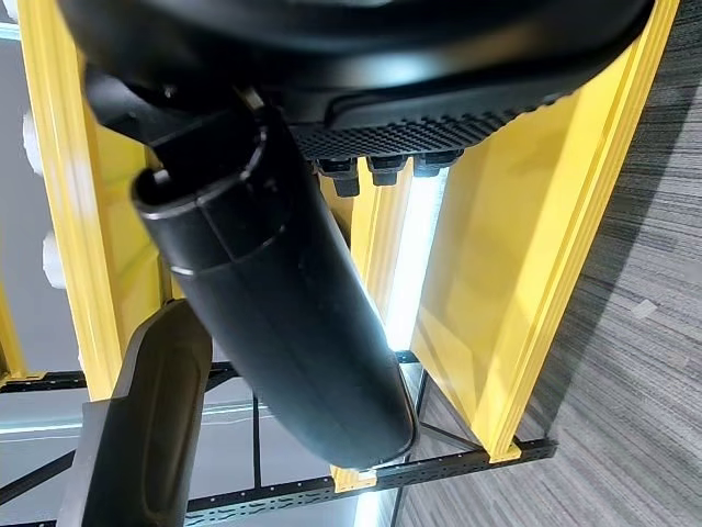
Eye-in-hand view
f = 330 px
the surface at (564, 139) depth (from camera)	599mm
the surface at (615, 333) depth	687mm
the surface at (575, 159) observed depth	583mm
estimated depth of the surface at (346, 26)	43mm
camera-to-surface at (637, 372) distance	646mm
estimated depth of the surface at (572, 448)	774mm
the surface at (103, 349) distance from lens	437mm
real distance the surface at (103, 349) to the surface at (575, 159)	790mm
